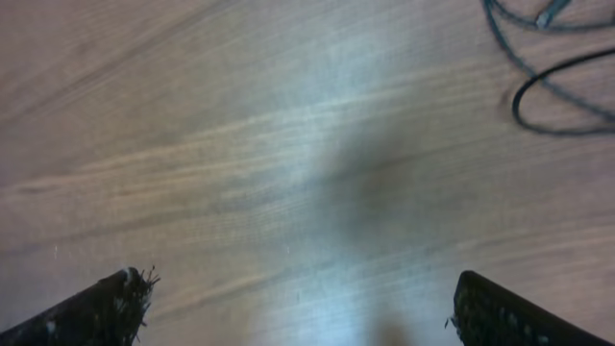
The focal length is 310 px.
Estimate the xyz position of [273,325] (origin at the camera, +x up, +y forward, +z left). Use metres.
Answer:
(-0.173, 0.349, 0.035)

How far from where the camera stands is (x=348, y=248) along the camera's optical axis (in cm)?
32.0

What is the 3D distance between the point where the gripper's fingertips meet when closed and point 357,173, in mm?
219

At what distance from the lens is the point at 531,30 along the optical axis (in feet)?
0.859

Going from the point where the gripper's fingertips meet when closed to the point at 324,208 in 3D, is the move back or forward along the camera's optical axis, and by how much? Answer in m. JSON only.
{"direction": "forward", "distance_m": 0.222}

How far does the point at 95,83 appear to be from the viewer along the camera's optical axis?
1.084 feet

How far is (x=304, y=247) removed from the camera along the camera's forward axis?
327mm

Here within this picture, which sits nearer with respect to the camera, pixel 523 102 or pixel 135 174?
pixel 523 102

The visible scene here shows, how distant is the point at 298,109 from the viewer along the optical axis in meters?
0.303

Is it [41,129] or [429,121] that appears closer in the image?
[429,121]

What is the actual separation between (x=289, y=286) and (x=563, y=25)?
0.348 meters

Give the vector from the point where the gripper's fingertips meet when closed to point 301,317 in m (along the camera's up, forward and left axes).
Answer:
(-0.126, 0.247, 0.004)

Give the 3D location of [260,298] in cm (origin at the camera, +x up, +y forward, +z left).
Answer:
(-14.1, 34.5, 4.9)

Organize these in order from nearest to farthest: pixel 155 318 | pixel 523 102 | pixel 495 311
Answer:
pixel 495 311
pixel 523 102
pixel 155 318

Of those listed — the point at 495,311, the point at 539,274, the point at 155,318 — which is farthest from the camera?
the point at 155,318

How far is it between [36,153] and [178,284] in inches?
8.75

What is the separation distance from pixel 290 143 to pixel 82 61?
0.790 ft

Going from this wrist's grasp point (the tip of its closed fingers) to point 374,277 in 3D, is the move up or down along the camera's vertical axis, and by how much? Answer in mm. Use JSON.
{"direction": "down", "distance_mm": 74}

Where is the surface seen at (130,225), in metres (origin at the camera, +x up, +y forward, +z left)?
(-0.061, 0.354, 0.199)

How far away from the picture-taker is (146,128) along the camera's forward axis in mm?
331

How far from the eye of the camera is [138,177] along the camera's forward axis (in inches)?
13.46

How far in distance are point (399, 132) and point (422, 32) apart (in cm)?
9.0

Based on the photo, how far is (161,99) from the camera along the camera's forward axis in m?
0.322

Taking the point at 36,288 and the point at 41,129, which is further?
the point at 36,288

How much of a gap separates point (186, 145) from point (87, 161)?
0.124 meters

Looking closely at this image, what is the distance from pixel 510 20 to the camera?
10.36 inches

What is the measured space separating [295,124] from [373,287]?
0.611 feet
